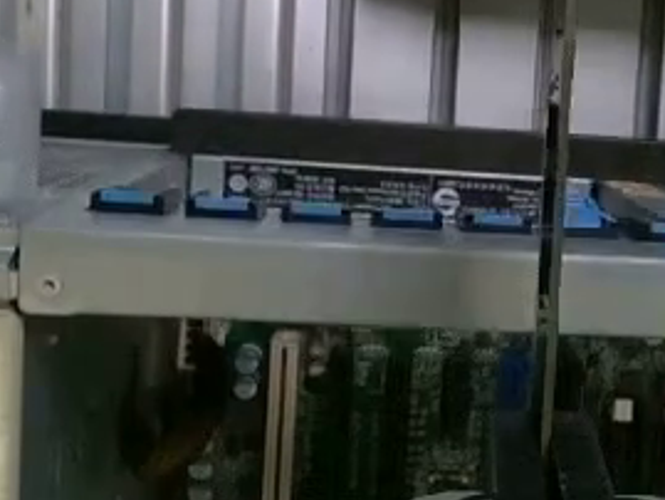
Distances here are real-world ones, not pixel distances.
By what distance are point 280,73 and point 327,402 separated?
12.1 cm

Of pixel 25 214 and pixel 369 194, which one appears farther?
pixel 369 194

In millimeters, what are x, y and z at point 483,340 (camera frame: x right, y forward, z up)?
(56, 357, -33)

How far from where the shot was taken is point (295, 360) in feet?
1.149

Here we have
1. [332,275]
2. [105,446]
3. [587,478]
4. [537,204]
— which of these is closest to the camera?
[587,478]

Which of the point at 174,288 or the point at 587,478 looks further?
the point at 174,288

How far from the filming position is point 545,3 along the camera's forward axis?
35.3 cm

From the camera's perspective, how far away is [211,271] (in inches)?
7.81

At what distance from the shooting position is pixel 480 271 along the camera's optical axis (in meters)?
0.197

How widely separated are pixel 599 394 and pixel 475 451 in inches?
1.98

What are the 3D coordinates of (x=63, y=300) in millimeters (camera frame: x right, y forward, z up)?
(-52, 201, -10)

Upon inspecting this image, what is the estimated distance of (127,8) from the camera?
1.167 feet

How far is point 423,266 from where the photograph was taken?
0.646 feet

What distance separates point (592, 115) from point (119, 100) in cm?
17.6

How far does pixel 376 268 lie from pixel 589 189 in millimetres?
170

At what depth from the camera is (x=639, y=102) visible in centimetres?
36.0

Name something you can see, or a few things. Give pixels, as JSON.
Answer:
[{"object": "ram", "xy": [557, 199]}]

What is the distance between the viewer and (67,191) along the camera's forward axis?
0.792 ft
